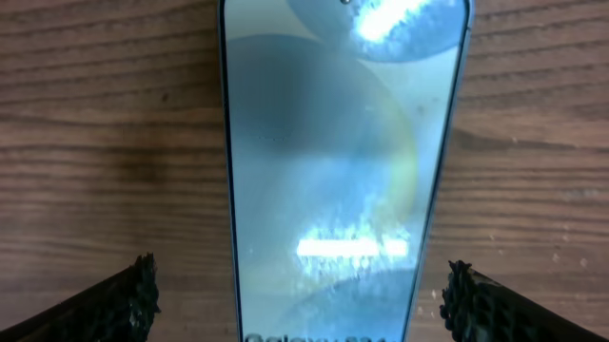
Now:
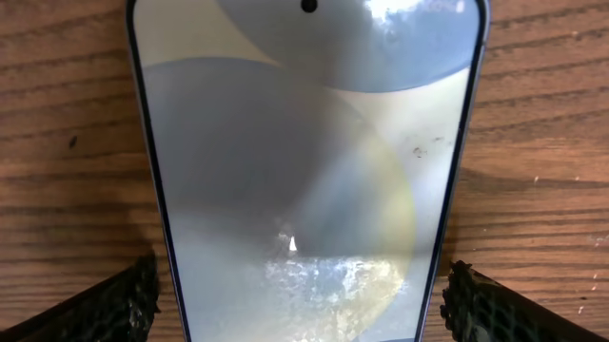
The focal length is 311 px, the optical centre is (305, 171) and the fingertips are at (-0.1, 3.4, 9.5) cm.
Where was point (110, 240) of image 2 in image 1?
[181, 178]
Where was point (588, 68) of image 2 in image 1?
[552, 52]
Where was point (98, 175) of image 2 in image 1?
[180, 124]
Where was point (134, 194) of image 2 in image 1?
[204, 139]
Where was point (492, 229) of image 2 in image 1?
[479, 181]
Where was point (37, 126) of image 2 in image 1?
[142, 85]
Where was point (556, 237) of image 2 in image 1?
[533, 191]
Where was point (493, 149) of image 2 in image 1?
[480, 114]
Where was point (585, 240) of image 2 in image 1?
[557, 195]
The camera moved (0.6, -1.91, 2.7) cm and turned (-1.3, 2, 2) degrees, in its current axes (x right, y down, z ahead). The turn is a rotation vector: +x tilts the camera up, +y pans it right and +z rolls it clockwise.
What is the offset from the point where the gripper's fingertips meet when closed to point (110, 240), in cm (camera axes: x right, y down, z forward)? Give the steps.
Same point in image 1: (181, 178)
Lens distortion: small
Without the rotation = (181, 178) rotated by (1.3, -2, -2) degrees = (168, 176)
Shift in y = 176 - 240 = -64 px
Pixels from centre = 176 - 171 = 5 px
Depth = (focal length * move down - pixels from centre * move ahead) / shift = (311 * (-1.91) - 5 * 2.7) / (-64) = (-594.01 - 13.5) / (-64) = -607.51 / (-64) = 9.5 cm
Right of the camera = (x - centre x) * depth / focal length = (110 - 305) * 9.5 / 311 = -6.0 cm
Down from the camera = (y - centre y) * depth / focal length = (240 - 171) * 9.5 / 311 = 2.1 cm
From the fingertips = (right, down, depth) - fingertips = (-6.0, 2.1, 9.5) - (-0.1, 3.4, 9.5) = (-5.9, -1.3, 0.0) cm
Is that point where the fingertips would close? no
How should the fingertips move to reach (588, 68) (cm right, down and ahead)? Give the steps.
Same point in image 1: (552, 52)
Lens distortion: small
Without the rotation = (552, 52) rotated by (1.3, -2, -2) degrees = (533, 39)
Shift in x = 533 - 588 = -55 px
Pixels from centre = 533 - 305 = 228 px
Depth = (focal length * move right - pixels from centre * move ahead) / shift = (311 * 0.6 - 228 * 2.7) / (-55) = (186.6 - 615.6) / (-55) = -429 / (-55) = 7.8 cm
Right of the camera = (x - centre x) * depth / focal length = (588 - 305) * 7.8 / 311 = 7.1 cm
Down from the camera = (y - centre y) * depth / focal length = (68 - 171) * 7.8 / 311 = -2.6 cm
From the fingertips = (right, down, depth) - fingertips = (7.1, -2.6, 7.8) - (-0.1, 3.4, 9.5) = (7.2, -6.0, -1.7) cm
Is that point where the fingertips would close? no
